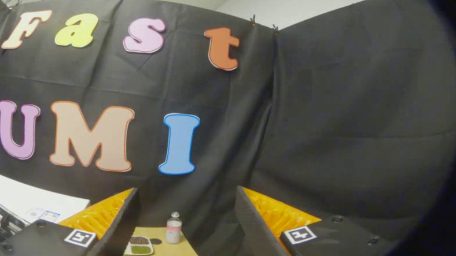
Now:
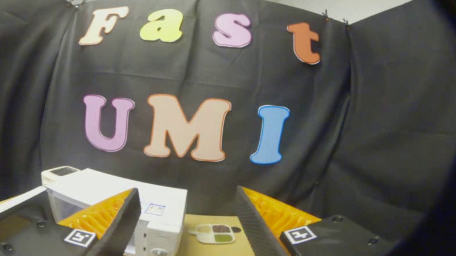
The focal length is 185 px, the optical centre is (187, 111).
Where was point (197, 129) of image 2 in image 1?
[99, 138]
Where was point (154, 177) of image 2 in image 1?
[61, 186]
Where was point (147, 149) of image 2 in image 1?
[52, 158]
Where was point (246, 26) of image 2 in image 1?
[160, 31]
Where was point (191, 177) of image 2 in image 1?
[97, 187]
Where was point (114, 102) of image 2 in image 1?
[23, 109]
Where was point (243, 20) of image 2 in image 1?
[158, 25]
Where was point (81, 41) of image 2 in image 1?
[3, 44]
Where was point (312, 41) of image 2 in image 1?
[231, 46]
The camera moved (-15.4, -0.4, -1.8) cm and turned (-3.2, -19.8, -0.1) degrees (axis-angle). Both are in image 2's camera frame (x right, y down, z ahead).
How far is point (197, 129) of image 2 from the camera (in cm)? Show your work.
In image 1: (99, 138)
Lens distortion: too large to triangulate
Depth ≈ 82.8 cm
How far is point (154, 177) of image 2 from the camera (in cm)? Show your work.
In image 1: (61, 186)
Lens distortion: too large to triangulate
Depth ≈ 82.6 cm
